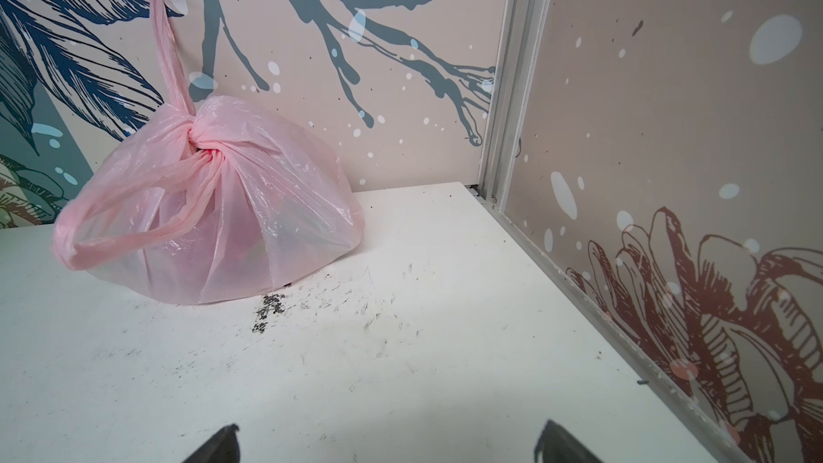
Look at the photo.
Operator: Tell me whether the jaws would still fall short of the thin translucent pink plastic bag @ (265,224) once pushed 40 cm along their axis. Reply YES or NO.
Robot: NO.
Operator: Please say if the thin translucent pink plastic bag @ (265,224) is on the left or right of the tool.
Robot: From what I can see, left.
